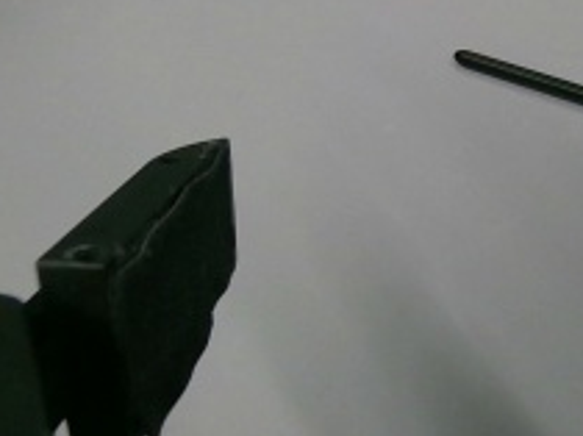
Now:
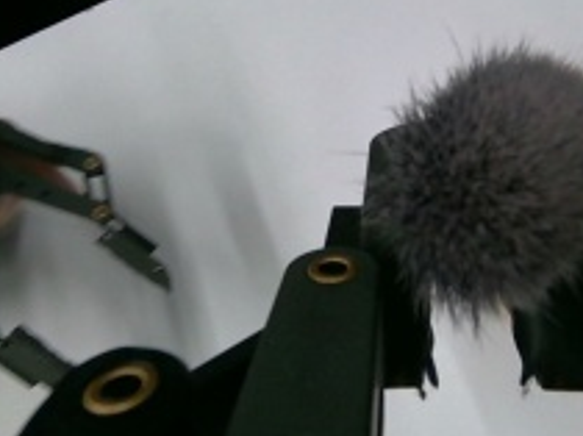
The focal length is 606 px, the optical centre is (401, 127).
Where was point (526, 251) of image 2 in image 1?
moved
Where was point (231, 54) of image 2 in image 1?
out of view
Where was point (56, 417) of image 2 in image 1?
on the gripper
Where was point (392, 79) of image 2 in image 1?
out of view
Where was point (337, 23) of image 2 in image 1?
out of view
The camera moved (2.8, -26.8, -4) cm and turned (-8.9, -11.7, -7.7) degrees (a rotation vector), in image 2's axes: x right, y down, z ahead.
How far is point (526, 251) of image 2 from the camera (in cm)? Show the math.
In image 1: it moved, so can't triangulate
Estimated depth ≈ 7.2 cm
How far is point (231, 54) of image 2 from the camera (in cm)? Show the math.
In image 1: out of view, so can't triangulate
Estimated depth ≈ 43.7 cm
